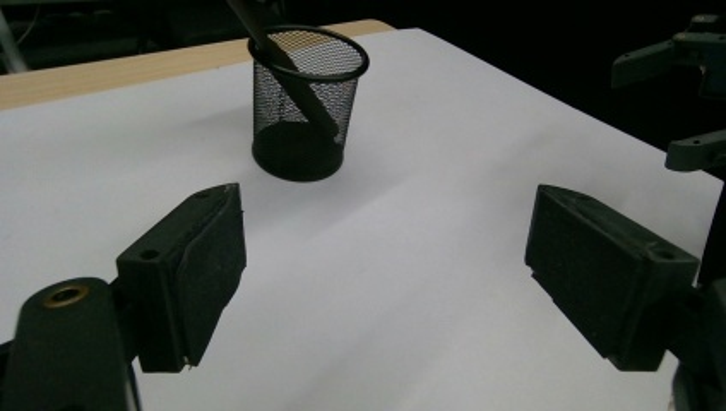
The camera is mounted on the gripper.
Q1. Looking at the cup, how wide is it, in cm? No need to be exact.
A1. 7cm

Q2. camera to the cup distance pls
I need it in cm. No need to be exact.
A2. 26cm

Q3. Please, the length of the cup, in cm? No need to be exact.
A3. 13cm

